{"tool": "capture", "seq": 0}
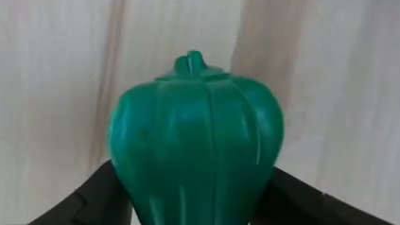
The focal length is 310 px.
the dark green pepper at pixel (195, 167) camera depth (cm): 8
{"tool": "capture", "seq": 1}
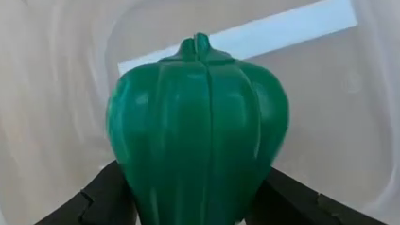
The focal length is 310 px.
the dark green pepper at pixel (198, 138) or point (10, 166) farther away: point (10, 166)
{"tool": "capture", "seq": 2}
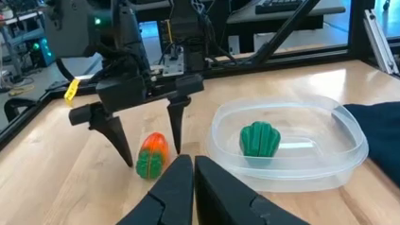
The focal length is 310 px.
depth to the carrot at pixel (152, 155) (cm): 38
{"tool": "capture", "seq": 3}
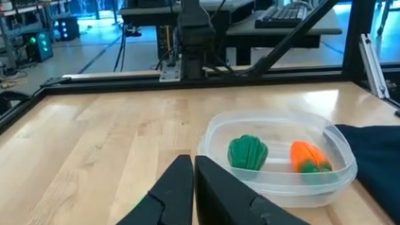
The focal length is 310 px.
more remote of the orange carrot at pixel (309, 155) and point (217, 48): point (217, 48)
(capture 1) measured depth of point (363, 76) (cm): 12
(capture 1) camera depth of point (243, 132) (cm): 7
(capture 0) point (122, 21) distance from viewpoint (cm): 11
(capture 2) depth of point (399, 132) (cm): 41
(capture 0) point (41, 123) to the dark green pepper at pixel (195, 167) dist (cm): 7
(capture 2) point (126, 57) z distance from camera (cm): 36
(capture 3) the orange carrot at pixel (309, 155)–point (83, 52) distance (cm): 443
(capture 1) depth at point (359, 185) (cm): 12
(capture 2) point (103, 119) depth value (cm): 39
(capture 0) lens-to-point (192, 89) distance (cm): 8
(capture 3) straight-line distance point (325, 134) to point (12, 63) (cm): 413
